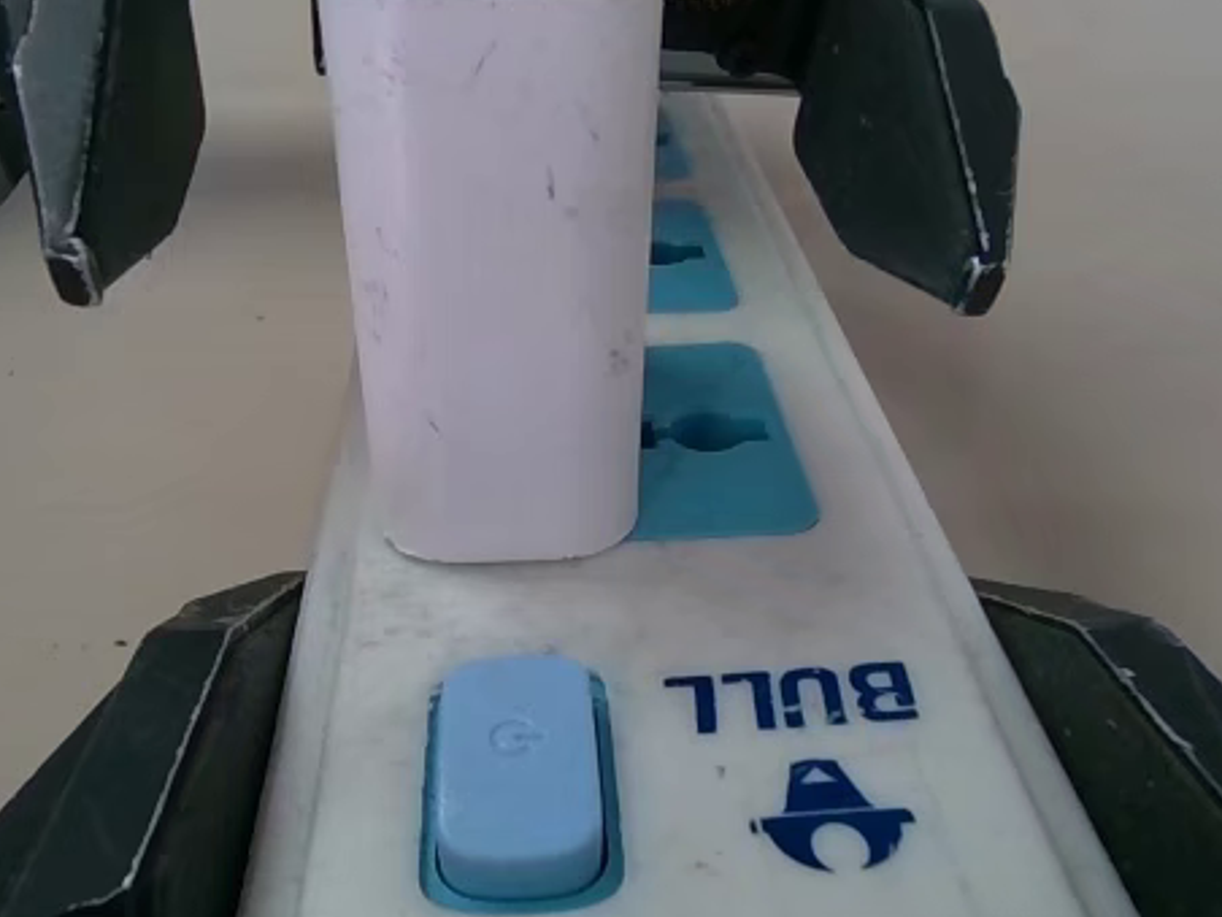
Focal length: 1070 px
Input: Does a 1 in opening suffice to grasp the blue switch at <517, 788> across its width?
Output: Yes.
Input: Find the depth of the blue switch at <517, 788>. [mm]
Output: 69 mm.
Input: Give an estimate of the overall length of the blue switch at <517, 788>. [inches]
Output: 0.7 in.
